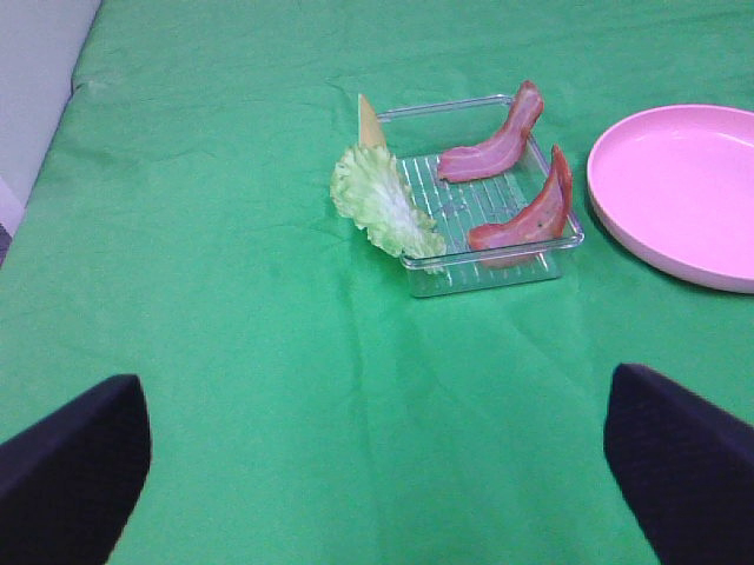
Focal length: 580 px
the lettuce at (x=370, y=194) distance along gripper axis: 32.3cm.
